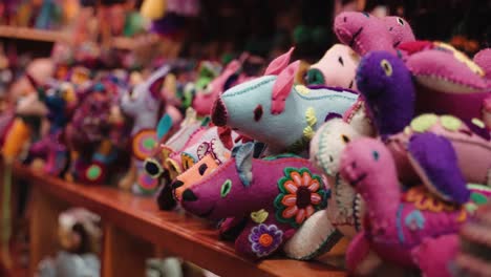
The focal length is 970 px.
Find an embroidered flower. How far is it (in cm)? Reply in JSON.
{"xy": [298, 196], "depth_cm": 82.1}
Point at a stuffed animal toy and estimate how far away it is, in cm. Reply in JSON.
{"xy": [279, 107], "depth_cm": 82.3}
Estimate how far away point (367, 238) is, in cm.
69.2
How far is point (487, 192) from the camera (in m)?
0.700
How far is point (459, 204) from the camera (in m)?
0.676
